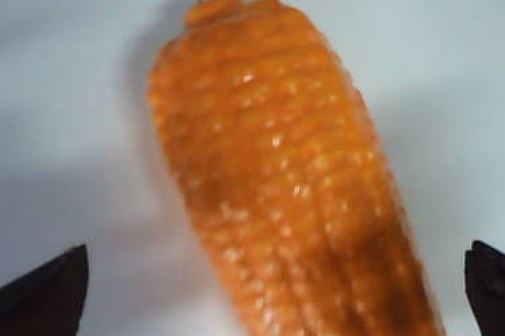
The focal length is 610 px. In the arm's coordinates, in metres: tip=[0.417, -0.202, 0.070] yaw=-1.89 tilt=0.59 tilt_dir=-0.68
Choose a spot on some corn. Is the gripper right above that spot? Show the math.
Corn: pixel (298, 248)
Going straight down, the gripper lands at: (279, 264)
Error right in the picture ~ 0.003 m
Error up in the picture ~ 0.003 m
Picture right, in the arm's axes = (cos(yaw), sin(yaw)) = (cos(-1.89), sin(-1.89)) = (-0.314, -0.949)
Picture up, in the arm's axes = (-sin(yaw), cos(yaw)) = (0.949, -0.314)
Move = error right * picture right + error up * picture up = 0.003 * (-0.314, -0.949) + 0.003 * (0.949, -0.314) = (0.002, -0.004) m
Target = tip + move = (0.417, -0.202) + (0.002, -0.004) = (0.419, -0.206) m
Distance to move = sqrt(0.002**2 + (-0.004)**2) = 0.004 m
Lined up (within 0.02 m)? 0.004 < 0.02, so yes
